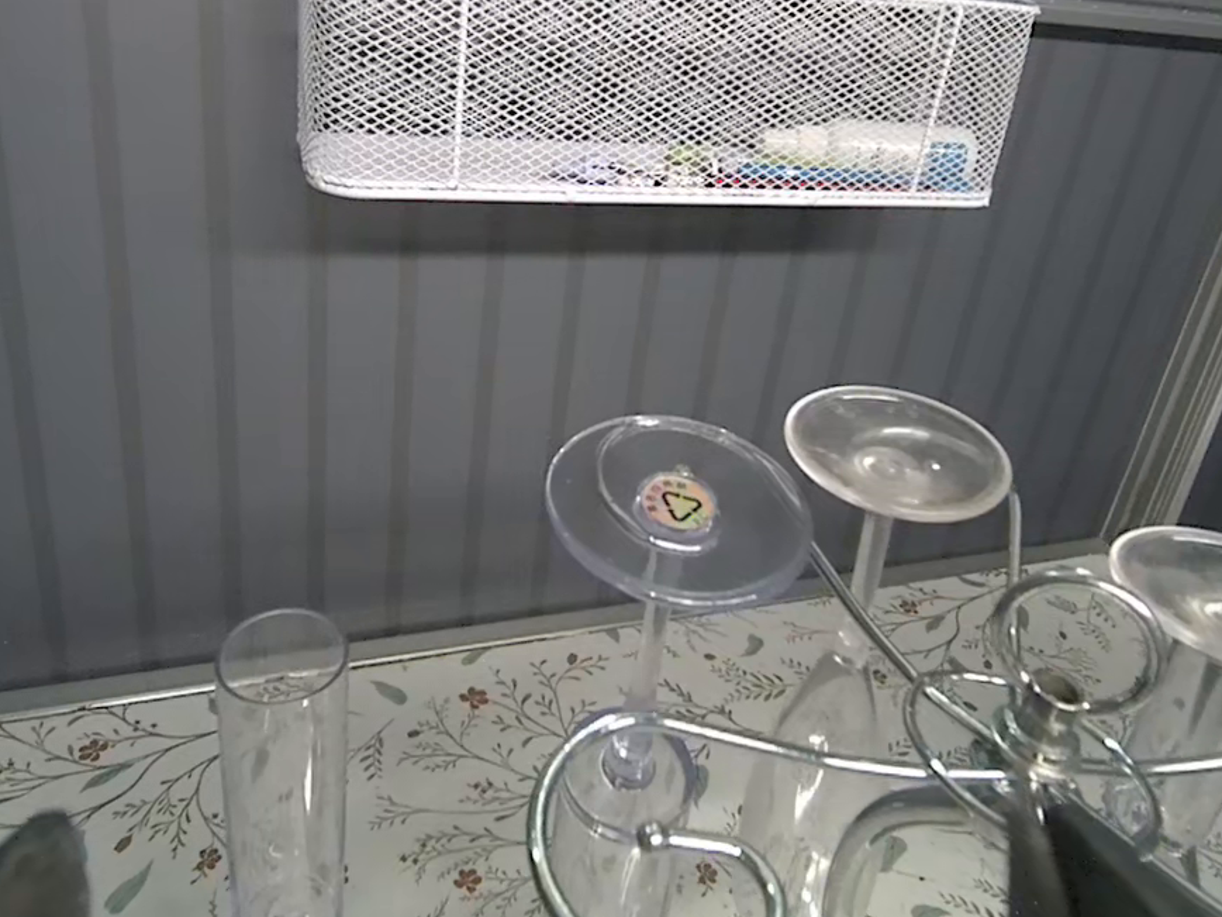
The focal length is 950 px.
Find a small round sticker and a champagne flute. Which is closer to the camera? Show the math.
Small round sticker: at (677, 497), depth ≈ 25.6 cm
Champagne flute: at (283, 655), depth ≈ 34.1 cm
Comparison: 25.6 < 34.1
Closer to the camera: small round sticker
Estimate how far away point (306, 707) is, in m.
0.332
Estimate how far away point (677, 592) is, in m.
0.227
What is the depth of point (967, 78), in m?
0.528
